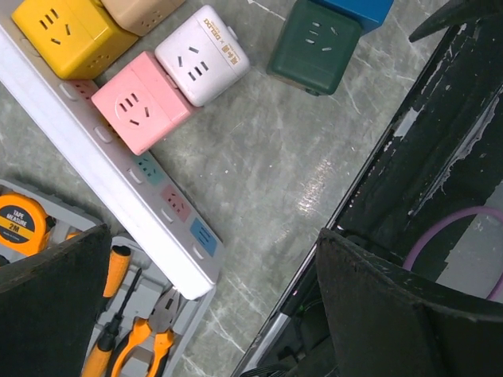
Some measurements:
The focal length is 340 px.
Operator: Sorting the image centre and the socket by x ascending, which comes first, the centre or the object?
Robot: The object
Operator: If the photo were rotated a quarter turn clockwise, would the yellow cube located at [71, 27] end up nearer the bottom or top?
Robot: Top
Operator: Between the socket and the yellow cube located at [71, 27], which would max() with key set to pixel x return, the yellow cube located at [71, 27] or the socket?
Robot: The socket
